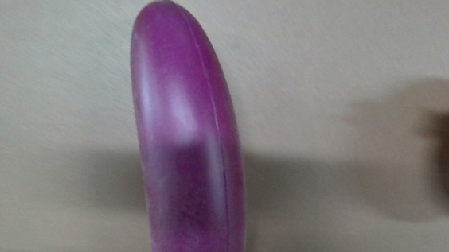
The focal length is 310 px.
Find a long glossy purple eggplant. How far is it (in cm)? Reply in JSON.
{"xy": [190, 150], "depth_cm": 8.8}
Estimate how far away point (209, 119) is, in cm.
8.8
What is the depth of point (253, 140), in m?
0.155
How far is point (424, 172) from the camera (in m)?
0.163
